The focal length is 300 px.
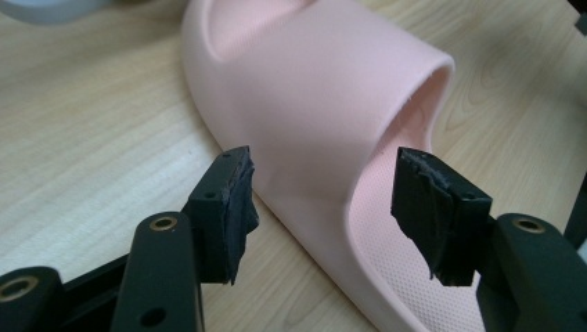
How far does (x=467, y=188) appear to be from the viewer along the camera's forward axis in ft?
0.24

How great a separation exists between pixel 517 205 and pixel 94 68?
304mm

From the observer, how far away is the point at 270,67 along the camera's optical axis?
136mm

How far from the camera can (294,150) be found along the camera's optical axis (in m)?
0.13

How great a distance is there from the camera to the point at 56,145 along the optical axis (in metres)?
0.14

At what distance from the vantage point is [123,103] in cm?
15.8

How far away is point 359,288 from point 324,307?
2.4cm

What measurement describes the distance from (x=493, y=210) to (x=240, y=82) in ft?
0.68

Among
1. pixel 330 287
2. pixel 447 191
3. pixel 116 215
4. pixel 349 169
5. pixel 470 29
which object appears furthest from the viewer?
pixel 470 29

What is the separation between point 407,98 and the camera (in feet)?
0.38

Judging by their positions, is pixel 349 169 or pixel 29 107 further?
pixel 29 107

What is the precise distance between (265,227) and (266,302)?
0.04 m

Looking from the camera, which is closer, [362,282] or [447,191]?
[447,191]

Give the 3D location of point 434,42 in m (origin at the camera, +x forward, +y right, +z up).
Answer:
(0.269, 0.127, 0.112)

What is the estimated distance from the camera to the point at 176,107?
16.8 centimetres

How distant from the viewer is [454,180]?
0.257 ft

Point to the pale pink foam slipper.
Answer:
[326,104]

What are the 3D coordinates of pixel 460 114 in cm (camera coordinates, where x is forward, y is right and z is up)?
(24.8, 13.8, 4.3)
